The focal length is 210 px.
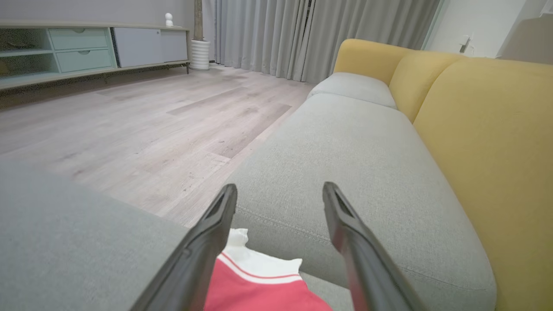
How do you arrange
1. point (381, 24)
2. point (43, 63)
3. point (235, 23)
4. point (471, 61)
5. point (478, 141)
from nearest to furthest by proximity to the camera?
point (478, 141) → point (471, 61) → point (43, 63) → point (381, 24) → point (235, 23)

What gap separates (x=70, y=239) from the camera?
0.256 meters

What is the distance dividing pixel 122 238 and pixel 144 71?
290.4cm

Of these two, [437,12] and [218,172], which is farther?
[437,12]

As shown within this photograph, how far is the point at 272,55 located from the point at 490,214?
3375 mm

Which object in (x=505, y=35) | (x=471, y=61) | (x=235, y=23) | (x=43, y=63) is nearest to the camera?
(x=471, y=61)

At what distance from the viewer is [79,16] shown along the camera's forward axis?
1680 millimetres

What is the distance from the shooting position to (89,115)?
4.455 feet

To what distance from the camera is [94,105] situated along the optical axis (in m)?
1.507

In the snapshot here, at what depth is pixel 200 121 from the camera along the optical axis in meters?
1.526

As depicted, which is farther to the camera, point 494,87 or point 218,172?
point 218,172

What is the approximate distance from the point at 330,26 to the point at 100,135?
295.2 centimetres

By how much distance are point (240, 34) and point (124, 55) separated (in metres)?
1.925

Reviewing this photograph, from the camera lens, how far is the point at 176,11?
2.561 meters

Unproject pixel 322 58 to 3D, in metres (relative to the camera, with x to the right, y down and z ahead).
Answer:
(0.652, -1.645, 3.028)

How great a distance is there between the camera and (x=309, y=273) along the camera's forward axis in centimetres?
37.4

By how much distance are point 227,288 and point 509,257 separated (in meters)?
0.510

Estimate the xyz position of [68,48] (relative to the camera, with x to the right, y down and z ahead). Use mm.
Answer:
(-1501, -901, 1447)

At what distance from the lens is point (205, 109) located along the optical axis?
1730 mm

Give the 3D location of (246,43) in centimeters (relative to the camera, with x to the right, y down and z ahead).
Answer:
(-47.6, -199.3, 324.5)

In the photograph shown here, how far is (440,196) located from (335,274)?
349 mm

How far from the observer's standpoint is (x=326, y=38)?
2.899 meters

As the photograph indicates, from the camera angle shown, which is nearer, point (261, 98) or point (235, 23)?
point (261, 98)
